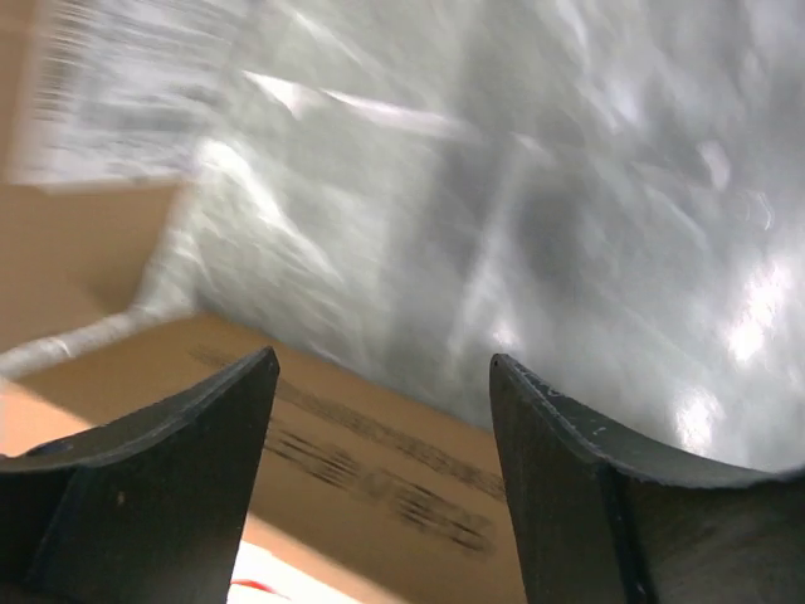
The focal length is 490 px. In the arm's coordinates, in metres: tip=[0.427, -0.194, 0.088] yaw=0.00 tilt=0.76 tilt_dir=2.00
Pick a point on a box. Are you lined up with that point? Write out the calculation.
Box: at (372, 478)
Where the gripper would land if lowered vertically: (446, 317)
Gap right in the image ≈ -0.007 m
Gap up in the image ≈ -0.046 m
Image right, in the arm's axes = (cos(yaw), sin(yaw)) = (cos(0.00), sin(0.00)) = (1.000, 0.000)
Image up, in the arm's axes = (-sin(yaw), cos(yaw)) = (0.000, 1.000)
Move = gap right × image right + gap up × image up = -0.007 × (1.000, 0.000) + (-0.046) × (0.000, 1.000) = (-0.007, -0.046) m
Goal = tip + move = (0.427, -0.194) + (-0.007, -0.046) = (0.420, -0.240) m
Length of the move = √((-0.007)² + (-0.046)²) = 0.047 m
Lined up (within 0.02 m)? 0.047 ≥ 0.02, so no
